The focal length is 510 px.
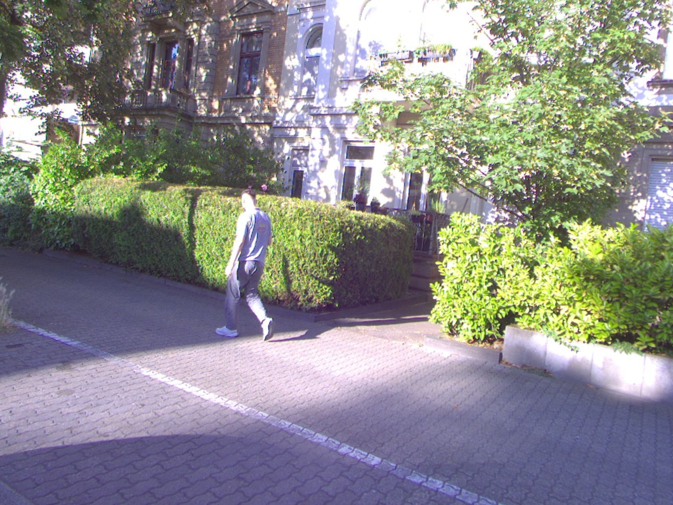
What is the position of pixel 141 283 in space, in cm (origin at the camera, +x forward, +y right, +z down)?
(957, -358, 55)

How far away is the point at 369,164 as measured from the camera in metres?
14.4

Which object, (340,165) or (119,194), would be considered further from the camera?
(340,165)

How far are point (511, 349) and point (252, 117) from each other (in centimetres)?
1434

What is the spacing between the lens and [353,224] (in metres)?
8.07

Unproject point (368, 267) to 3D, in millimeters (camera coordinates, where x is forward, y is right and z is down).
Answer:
(8521, 533, 234)

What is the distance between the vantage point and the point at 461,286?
662cm

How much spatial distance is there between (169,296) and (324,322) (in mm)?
2764

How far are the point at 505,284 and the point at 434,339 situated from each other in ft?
3.77

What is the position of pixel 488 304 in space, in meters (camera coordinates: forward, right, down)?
(6.34, 1.92, 0.62)

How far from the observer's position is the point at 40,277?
9031mm

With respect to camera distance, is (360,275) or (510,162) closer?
(510,162)

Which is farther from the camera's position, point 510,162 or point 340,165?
point 340,165

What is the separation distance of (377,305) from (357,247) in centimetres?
159

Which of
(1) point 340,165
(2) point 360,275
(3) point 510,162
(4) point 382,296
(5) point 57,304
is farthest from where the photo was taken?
(1) point 340,165

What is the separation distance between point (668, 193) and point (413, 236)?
6417 millimetres

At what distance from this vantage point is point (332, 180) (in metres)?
14.8

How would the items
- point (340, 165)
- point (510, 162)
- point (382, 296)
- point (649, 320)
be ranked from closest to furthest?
point (649, 320), point (510, 162), point (382, 296), point (340, 165)

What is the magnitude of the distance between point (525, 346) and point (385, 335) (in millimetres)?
1960

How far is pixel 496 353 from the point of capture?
6208 millimetres

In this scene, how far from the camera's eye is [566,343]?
5826mm

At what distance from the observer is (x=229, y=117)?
62.6 feet

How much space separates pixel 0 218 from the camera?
42.5 ft
